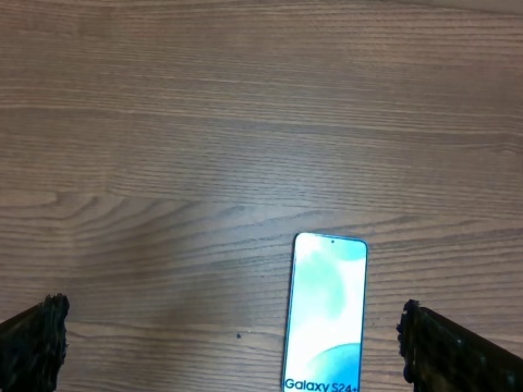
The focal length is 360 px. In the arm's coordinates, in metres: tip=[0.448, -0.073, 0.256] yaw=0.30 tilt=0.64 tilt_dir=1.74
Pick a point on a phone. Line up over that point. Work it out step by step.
Phone: at (321, 368)
Spot straight below the gripper: (208, 277)
Error right in the image ≈ 0.110 m
Error up in the image ≈ -0.084 m
Image right, in the arm's axes = (cos(yaw), sin(yaw)) = (cos(0.30), sin(0.30)) = (0.955, 0.296)
Image up, in the arm's axes = (-sin(yaw), cos(yaw)) = (-0.296, 0.955)
Move = error right × image right + error up × image up = 0.110 × (0.955, 0.296) + (-0.084) × (-0.296, 0.955) = (0.130, -0.048) m
Target = tip + move = (0.448, -0.073) + (0.130, -0.048) = (0.578, -0.121) m
Length of the move = √(0.130² + (-0.048)²) = 0.139 m
Lined up before the move (within 0.02 m)? 0.139 ≥ 0.02, so no
